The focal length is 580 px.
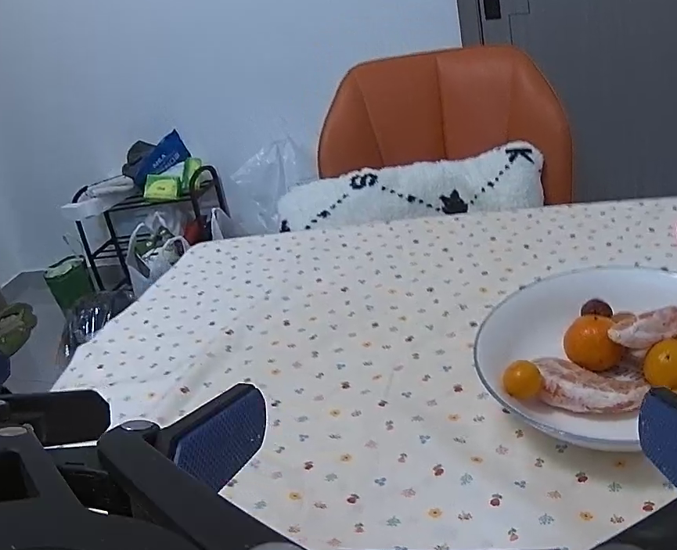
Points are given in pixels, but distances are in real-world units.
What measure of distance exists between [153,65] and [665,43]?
1950 mm

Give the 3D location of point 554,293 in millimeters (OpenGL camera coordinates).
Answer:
(174, -16, -450)

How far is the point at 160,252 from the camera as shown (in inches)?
79.13

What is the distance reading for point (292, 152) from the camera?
6.624 ft

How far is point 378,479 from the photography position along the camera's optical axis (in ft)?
1.177

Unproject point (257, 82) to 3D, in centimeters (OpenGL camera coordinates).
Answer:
(-32.6, 71.8, -211.9)

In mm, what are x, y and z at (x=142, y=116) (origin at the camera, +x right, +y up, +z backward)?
(-835, 641, -2282)

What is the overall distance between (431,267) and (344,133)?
56.0 centimetres

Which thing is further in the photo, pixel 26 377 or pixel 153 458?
pixel 26 377

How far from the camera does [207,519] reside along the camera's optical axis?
2.65 inches

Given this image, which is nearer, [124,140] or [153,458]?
[153,458]

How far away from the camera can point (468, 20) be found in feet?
6.036

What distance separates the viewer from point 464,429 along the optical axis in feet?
1.252

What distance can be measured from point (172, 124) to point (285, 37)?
598mm

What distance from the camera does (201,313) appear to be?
62.1 cm

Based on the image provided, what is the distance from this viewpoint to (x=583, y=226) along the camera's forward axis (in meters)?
0.623

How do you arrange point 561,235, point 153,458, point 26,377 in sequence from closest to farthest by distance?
point 153,458 → point 561,235 → point 26,377

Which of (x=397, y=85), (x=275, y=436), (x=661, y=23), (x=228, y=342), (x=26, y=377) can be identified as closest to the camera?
(x=275, y=436)

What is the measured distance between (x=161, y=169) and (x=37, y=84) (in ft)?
2.704

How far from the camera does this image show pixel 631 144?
189.9 centimetres

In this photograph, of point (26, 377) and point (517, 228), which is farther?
point (26, 377)

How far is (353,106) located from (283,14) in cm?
109.5

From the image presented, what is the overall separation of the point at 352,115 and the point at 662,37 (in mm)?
1340
